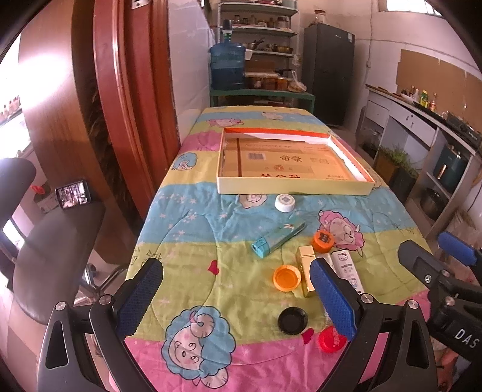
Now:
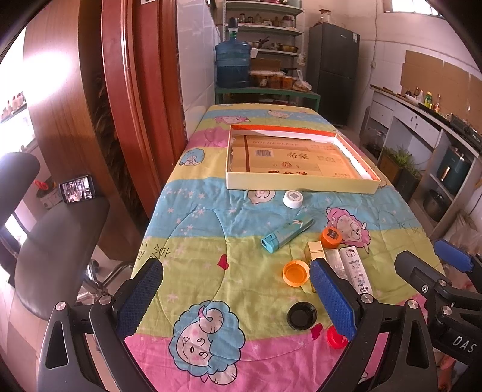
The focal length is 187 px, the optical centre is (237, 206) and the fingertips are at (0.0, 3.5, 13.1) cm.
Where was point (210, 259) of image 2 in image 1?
[201, 264]
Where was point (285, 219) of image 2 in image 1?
[276, 223]
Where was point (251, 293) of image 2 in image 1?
[242, 298]
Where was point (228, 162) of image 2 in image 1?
[220, 166]
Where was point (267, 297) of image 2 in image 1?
[258, 301]
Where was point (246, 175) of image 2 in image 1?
[237, 179]
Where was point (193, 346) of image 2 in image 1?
[185, 350]
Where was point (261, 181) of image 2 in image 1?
[253, 185]
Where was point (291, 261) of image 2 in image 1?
[281, 266]
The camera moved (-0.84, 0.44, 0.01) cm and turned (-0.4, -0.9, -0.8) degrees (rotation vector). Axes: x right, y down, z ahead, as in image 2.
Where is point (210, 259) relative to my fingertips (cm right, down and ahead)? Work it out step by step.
In image 1: (201, 264)
Lens distortion: small
Corrected for the turn = (201, 264) rotated by (0.4, 0.9, 0.8) degrees = (203, 262)
Parallax in x = 203 − 210 = -7 px, too small to triangulate
Estimated depth ≈ 21.1 cm
Right of the camera ≈ -3.2 cm
Down from the camera ≈ 6.2 cm
Offset = (right, down, depth) − fingertips = (-3.2, 6.2, 21.1) − (0.0, 3.5, 13.1) = (-3.2, 2.7, 8.0) cm
Would the fingertips close on that exact spot? no
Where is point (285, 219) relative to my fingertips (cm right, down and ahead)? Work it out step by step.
In image 1: (276, 223)
Lens distortion: small
Corrected for the turn = (276, 223) rotated by (0.4, 0.9, 0.8) degrees = (279, 222)
Parallax in x = 279 − 285 = -6 px, too small to triangulate
Estimated depth ≈ 25.8 cm
Right of the camera = (x − centre x) × depth ÷ focal length = (285 − 237) × 25.8 ÷ 187 = 6.6 cm
Down from the camera = (y − centre y) × depth ÷ focal length = (219 − 206) × 25.8 ÷ 187 = 1.8 cm
Offset = (right, down, depth) − fingertips = (6.6, 1.8, 25.8) − (0.0, 3.5, 13.1) = (6.6, -1.7, 12.7) cm
Would the fingertips close on that exact spot? no
